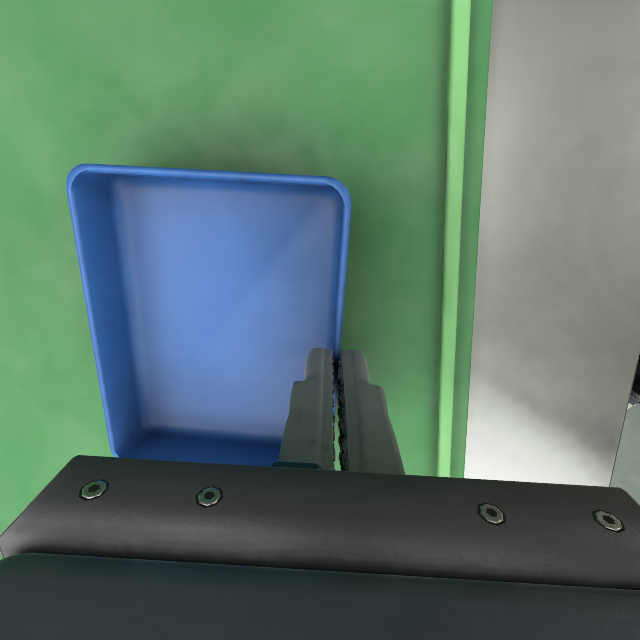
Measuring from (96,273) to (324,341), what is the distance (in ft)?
0.35

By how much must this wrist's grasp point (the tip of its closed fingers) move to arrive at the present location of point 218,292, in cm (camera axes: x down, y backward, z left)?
(-3.5, -1.6, 5.6)

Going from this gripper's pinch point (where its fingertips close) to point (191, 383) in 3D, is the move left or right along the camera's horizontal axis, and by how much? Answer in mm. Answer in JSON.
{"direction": "left", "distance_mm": 75}

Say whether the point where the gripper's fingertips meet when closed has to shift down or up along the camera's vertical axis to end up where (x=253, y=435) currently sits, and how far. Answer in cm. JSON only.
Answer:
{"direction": "down", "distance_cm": 4.2}

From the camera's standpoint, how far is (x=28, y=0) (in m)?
0.16

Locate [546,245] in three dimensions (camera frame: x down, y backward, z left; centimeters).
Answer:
(-3.9, -19.4, -12.0)

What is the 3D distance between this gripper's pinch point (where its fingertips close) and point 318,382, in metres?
0.03

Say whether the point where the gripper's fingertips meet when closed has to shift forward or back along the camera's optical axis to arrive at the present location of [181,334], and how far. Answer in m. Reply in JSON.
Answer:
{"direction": "forward", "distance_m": 0.025}

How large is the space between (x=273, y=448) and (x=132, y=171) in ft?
0.48

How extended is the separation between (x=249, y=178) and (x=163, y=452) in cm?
14.4

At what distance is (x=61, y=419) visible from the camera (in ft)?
0.75

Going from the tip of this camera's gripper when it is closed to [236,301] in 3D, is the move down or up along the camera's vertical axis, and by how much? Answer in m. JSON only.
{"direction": "up", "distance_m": 0.031}

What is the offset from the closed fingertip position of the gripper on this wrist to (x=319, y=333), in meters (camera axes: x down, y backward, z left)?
(-0.015, -0.019, 0.007)

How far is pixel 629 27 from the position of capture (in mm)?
162

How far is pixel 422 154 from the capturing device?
17.3cm

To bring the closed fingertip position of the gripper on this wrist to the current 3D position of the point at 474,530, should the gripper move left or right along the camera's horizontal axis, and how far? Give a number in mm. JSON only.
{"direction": "right", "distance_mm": 19}

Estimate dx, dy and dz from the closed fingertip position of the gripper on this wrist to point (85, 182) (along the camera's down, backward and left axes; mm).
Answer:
(-76, 16, 100)

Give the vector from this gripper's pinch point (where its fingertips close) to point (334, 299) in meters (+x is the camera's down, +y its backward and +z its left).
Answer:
(-0.031, -0.011, 0.000)

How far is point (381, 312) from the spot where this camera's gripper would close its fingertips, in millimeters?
53

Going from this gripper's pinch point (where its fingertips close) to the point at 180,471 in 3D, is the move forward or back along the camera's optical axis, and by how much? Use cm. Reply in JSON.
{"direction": "back", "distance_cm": 9.1}
